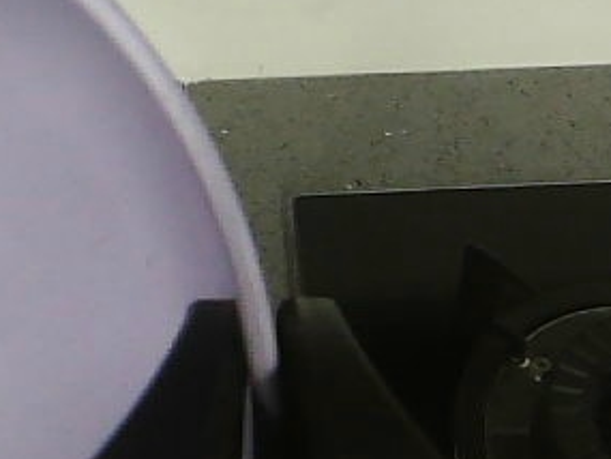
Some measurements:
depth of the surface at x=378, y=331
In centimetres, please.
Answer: 51.0 cm
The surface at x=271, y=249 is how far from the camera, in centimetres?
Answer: 54.8 cm
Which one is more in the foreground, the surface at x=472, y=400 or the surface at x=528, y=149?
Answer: the surface at x=472, y=400
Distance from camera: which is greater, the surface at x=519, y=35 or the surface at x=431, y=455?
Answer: the surface at x=519, y=35
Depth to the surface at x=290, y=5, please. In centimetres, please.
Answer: 59.7 cm
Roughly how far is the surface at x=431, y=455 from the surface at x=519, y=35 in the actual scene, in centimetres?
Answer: 56.5 cm
